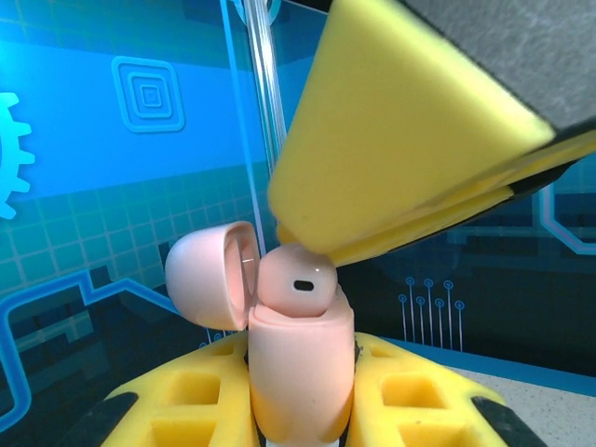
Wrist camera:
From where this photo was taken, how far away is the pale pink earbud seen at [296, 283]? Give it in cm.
Approximately 6.8 cm.

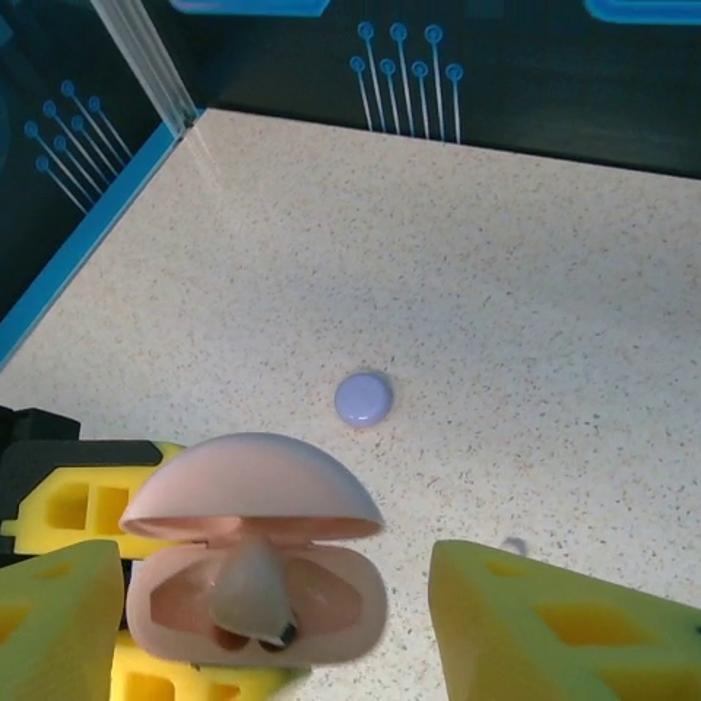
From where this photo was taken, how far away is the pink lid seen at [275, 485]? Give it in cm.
Approximately 9.6 cm.

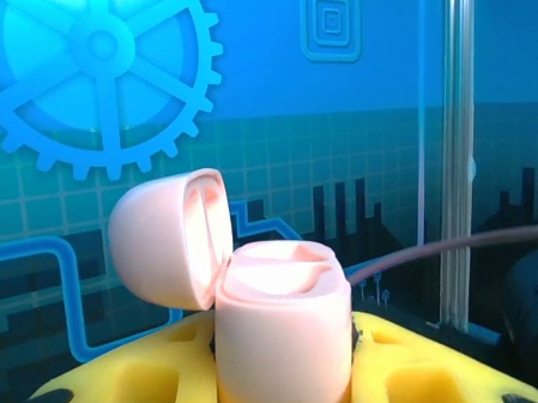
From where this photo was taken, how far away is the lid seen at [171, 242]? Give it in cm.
Approximately 7.6 cm.

